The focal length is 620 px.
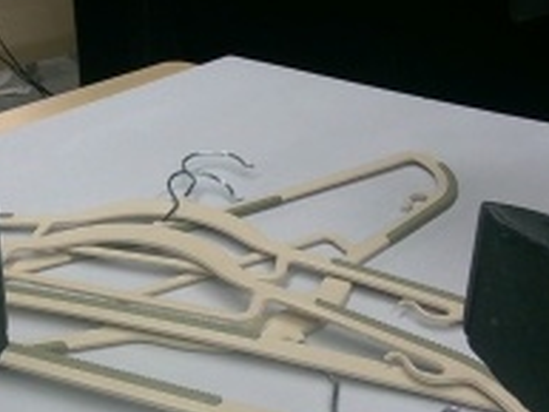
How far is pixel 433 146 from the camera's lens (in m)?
0.532

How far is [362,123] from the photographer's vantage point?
573 mm

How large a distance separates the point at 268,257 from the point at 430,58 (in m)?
0.735

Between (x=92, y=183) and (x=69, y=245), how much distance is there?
0.090 m

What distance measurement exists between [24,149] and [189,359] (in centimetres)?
28.3

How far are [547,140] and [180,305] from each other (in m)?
0.375

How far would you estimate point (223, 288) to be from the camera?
34.5cm

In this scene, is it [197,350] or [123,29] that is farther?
[123,29]

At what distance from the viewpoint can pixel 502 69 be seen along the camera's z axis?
0.948 meters

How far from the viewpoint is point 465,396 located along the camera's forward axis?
0.287 m

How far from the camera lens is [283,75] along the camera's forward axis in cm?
69.1

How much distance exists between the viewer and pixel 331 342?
0.313m

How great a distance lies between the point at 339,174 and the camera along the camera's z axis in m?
0.470

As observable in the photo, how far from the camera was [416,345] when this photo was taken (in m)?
0.314

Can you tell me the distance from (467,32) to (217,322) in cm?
78.8

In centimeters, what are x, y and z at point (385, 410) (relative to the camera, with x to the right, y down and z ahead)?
(4.7, 8.8, 27.7)

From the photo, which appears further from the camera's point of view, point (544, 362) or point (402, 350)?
point (402, 350)

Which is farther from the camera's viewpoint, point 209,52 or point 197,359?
point 209,52

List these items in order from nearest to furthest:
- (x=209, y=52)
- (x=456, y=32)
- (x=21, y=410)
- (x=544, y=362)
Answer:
1. (x=544, y=362)
2. (x=21, y=410)
3. (x=456, y=32)
4. (x=209, y=52)

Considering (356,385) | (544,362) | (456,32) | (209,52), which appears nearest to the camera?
(544,362)

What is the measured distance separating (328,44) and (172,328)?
89.8 centimetres

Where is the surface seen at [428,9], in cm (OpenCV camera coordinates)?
(23.3, -30.5, 99.0)

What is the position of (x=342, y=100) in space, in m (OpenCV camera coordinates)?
(0.065, -0.104, 0.623)
